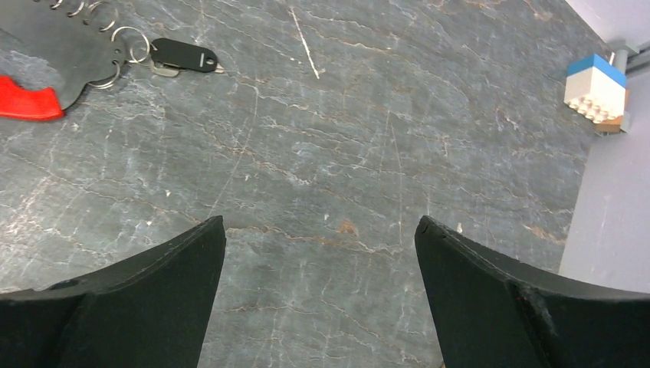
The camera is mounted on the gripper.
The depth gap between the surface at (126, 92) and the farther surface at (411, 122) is 8.9 centimetres.
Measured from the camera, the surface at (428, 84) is 33.9 centimetres away.
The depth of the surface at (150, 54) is 24.3 centimetres.
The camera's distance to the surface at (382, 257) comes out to 29.3 centimetres.
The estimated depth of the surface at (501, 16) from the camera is 39.6 centimetres.
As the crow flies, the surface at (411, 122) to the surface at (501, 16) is 20.5 centimetres.
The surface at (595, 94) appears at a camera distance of 39.5 centimetres.
